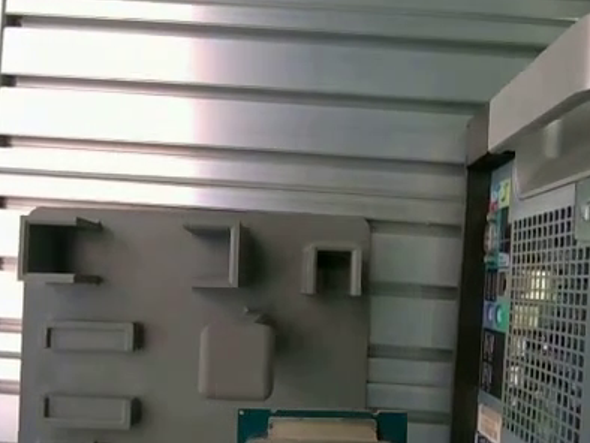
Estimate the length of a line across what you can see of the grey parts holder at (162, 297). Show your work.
Actual size ≈ 21.6 cm
Opposite edges: (23, 372), (365, 377)
Size in pixels = √((365 - 23)² + (377 - 372)²) = 342 px
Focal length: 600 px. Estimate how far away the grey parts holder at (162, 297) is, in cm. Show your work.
Distance = focal length × actual size / size in pixels = 600 × 21.6 / 342 = 37.9 cm
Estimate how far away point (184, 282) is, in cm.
37.3
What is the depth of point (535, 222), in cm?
29.2
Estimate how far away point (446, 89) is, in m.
0.379
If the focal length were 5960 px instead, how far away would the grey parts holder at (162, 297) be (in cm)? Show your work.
Distance = focal length × actual size / size in pixels = 5960 × 21.6 / 342 = 376.4 cm
